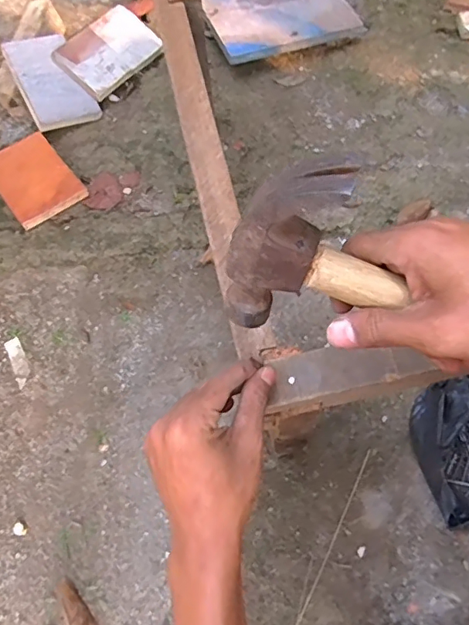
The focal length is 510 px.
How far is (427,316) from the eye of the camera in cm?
25.4

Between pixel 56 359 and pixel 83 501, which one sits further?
pixel 56 359

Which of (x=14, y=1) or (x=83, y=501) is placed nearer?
(x=83, y=501)

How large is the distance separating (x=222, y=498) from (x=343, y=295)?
150 mm

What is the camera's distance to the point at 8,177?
81.7 cm

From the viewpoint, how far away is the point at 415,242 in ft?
0.85

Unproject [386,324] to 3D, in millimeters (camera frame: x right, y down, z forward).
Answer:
(80, 6, 271)

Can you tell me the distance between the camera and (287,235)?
10.85 inches

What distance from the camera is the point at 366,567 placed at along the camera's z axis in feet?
1.99

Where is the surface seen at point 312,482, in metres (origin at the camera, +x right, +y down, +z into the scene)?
(0.097, 0.213, 0.643)

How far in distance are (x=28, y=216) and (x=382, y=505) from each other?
64.8cm

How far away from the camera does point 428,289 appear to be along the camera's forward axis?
25.9cm

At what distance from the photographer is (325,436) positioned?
0.67m

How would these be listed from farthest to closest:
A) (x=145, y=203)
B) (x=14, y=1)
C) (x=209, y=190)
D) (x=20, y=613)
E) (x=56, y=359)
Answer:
(x=14, y=1), (x=145, y=203), (x=56, y=359), (x=20, y=613), (x=209, y=190)

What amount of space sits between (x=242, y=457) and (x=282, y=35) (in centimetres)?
77.0

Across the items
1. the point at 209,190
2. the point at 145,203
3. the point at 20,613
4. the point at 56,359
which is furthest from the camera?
the point at 145,203

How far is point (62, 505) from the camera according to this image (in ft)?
2.17

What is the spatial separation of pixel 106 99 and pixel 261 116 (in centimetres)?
27.9

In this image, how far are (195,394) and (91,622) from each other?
1.361 ft

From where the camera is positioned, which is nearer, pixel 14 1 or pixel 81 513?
pixel 81 513

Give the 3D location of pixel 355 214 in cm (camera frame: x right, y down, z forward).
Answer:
(18.3, -14.8, 77.5)

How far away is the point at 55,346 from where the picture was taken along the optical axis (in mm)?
738

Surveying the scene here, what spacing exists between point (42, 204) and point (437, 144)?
24.66 inches
